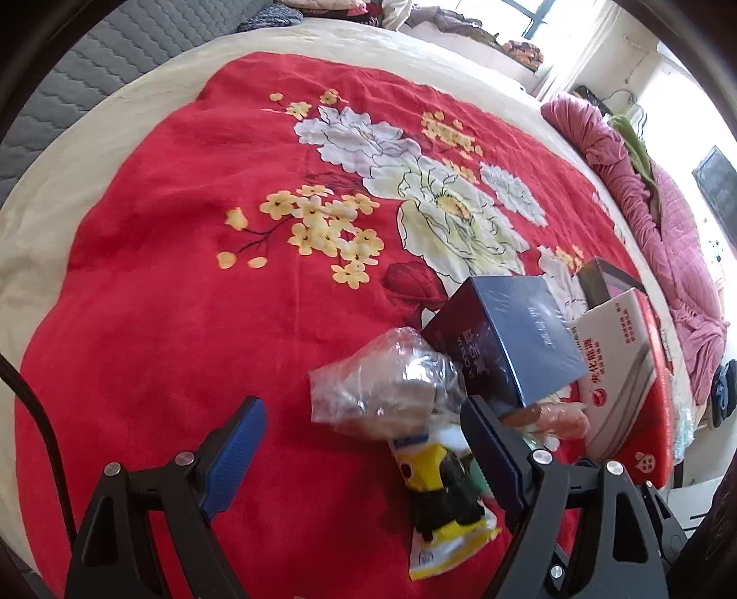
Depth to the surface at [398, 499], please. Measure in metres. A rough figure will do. About 0.14 metres.
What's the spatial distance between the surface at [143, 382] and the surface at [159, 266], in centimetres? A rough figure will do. About 7 centimetres.
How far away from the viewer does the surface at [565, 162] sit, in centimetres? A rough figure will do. About 47 centimetres.
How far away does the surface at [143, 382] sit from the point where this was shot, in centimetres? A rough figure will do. About 11 centimetres.
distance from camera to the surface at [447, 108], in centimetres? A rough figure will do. About 36 centimetres.
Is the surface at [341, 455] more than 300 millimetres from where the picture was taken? Nope.
